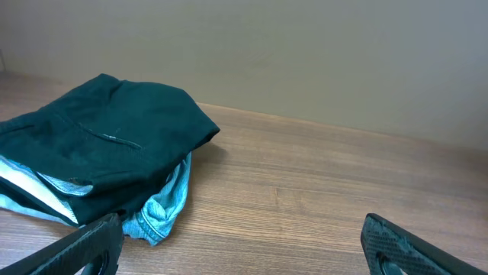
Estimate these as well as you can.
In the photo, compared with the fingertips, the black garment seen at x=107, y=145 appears higher.
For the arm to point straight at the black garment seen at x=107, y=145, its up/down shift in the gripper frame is 7 cm down.
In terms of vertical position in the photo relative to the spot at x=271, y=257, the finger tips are further up.
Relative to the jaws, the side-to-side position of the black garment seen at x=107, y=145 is 17 cm left.
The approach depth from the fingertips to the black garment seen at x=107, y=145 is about 21 cm.
